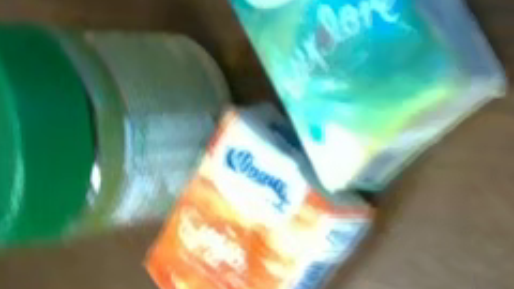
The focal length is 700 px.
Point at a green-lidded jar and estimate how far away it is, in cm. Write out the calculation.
Location: (65, 116)
Endpoints: (60, 241), (73, 31)
Span in pixels = sqrt((73 - 60)^2 + (241 - 31)^2) = 210 px
Real span: about 6.2 cm
Distance = focal length * real span / span in pixels = 700 * 6.2 / 210 = 20.7 cm
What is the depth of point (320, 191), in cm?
20.5
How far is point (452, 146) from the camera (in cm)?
19.8
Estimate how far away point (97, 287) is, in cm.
31.7
